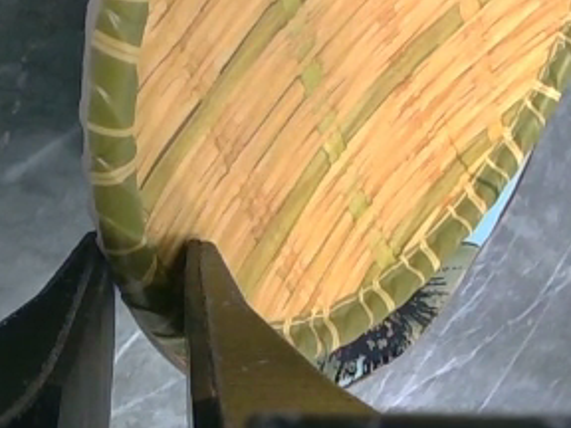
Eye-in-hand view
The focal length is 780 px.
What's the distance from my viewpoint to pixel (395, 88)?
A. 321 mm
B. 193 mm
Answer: B
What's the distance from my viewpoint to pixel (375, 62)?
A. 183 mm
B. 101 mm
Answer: A
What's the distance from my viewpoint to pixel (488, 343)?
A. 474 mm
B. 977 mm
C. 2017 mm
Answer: A
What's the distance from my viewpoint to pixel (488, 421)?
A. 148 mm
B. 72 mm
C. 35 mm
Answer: C
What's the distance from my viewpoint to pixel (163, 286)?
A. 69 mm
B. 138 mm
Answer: B
